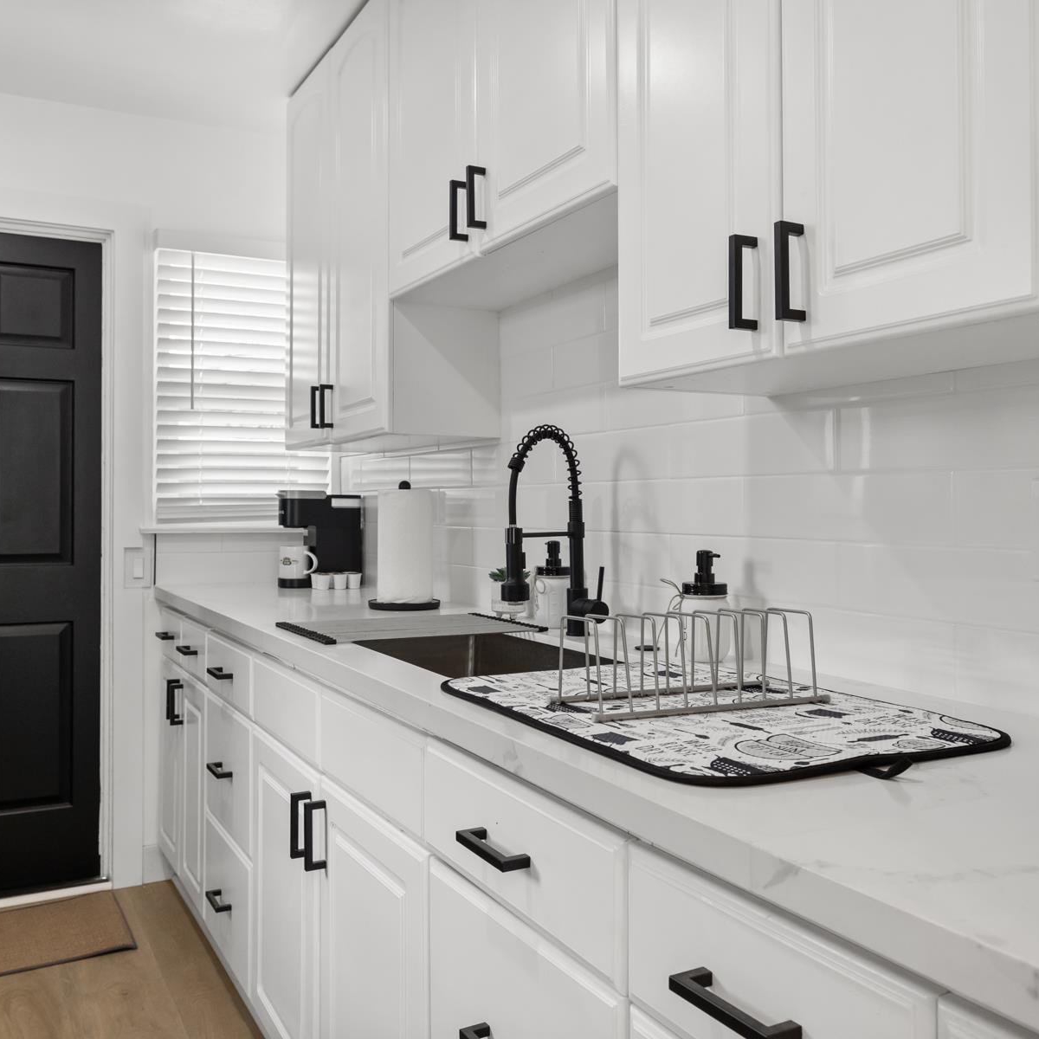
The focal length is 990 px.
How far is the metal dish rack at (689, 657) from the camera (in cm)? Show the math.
Edge pixels: (558, 673), (815, 650)
Actual span ~ 34.2 cm
Span in the image = sqrt((815 - 558)**2 + (673 - 650)**2) = 258 px
Distance = focal length * actual span / span in the image = 990 * 34.2 / 258 = 131.2 cm
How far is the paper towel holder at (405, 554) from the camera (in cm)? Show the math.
Edge pixels: (407, 481), (403, 611)
Actual span ~ 33.5 cm
Span in the image = sqrt((407 - 403)**2 + (611 - 481)**2) = 130 px
Distance = focal length * actual span / span in the image = 990 * 33.5 / 130 = 255.1 cm
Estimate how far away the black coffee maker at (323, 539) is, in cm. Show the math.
Edge pixels: (278, 521), (362, 521)
Actual span ~ 27.1 cm
Span in the image = 362 - 278 = 84 px
Distance = focal length * actual span / span in the image = 990 * 27.1 / 84 = 319.4 cm
